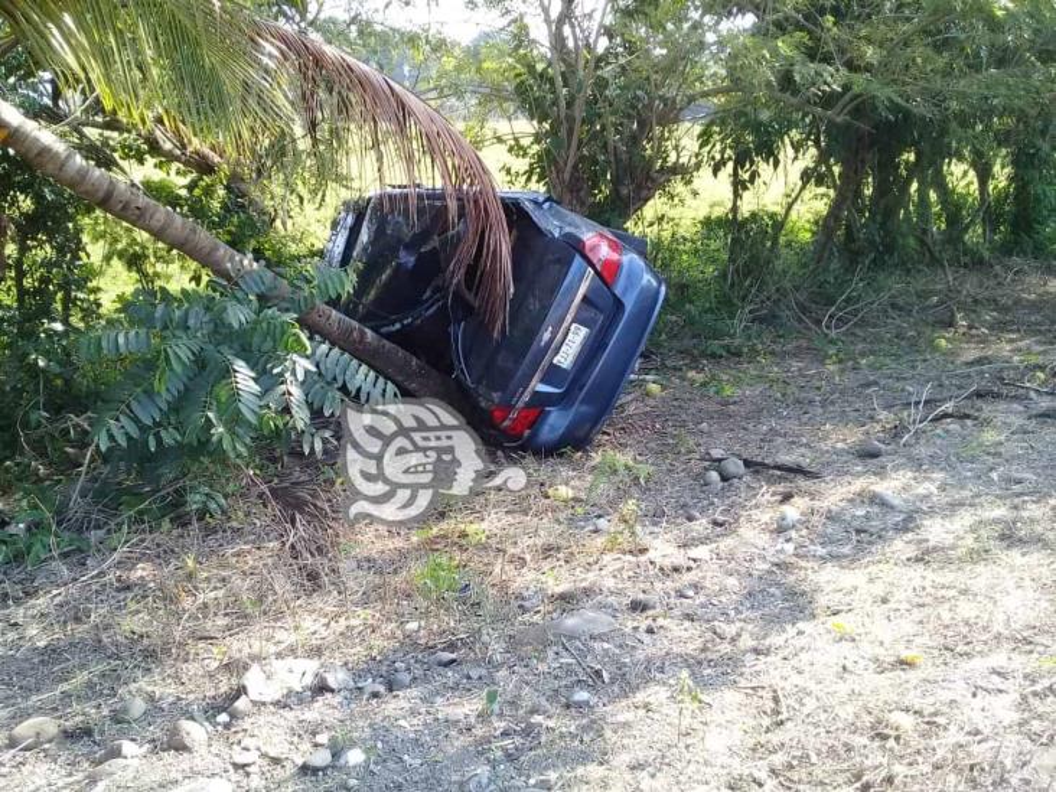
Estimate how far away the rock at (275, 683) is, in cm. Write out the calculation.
Edges: (241, 685), (320, 668)
Actual span ~ 30.3 cm
Span in pixels = sqrt((320 - 241)**2 + (685 - 668)**2) = 81 px
Focal length ~ 1030 px
Depth = focal length * actual span / span in pixels = 1030 * 30.3 / 81 = 385.3 cm
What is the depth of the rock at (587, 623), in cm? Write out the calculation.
Edges: (549, 626), (616, 622)
Actual span ~ 26.8 cm
Span in pixels = sqrt((616 - 549)**2 + (626 - 622)**2) = 67 px
Depth = focal length * actual span / span in pixels = 1030 * 26.8 / 67 = 412.0 cm
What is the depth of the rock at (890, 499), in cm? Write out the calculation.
Edges: (870, 493), (909, 508)
Actual span ~ 21.4 cm
Span in pixels = sqrt((909 - 870)**2 + (508 - 493)**2) = 42 px
Depth = focal length * actual span / span in pixels = 1030 * 21.4 / 42 = 524.8 cm
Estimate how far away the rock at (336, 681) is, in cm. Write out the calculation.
Edges: (315, 679), (353, 679)
Actual span ~ 14.4 cm
Span in pixels = 353 - 315 = 38 px
Depth = focal length * actual span / span in pixels = 1030 * 14.4 / 38 = 390.3 cm
